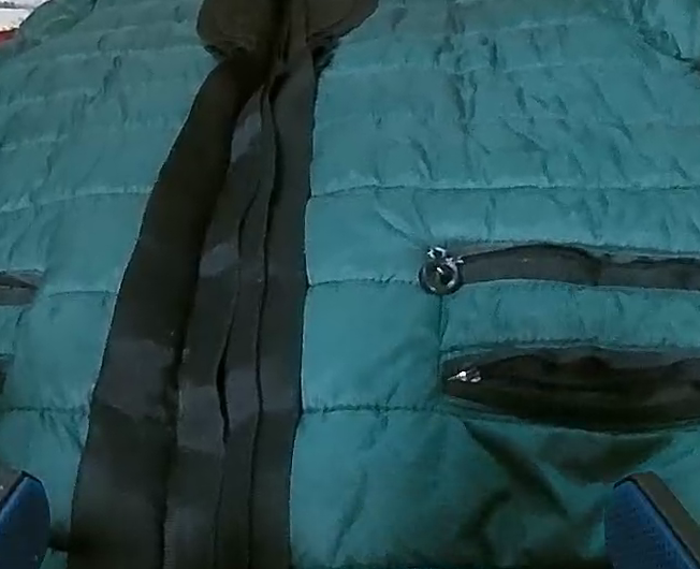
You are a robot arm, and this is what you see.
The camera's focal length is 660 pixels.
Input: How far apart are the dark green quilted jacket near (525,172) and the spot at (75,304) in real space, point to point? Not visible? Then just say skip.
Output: approx. 0.18 metres
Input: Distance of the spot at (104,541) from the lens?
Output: approx. 0.18 metres
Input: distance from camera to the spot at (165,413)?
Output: approx. 0.20 metres
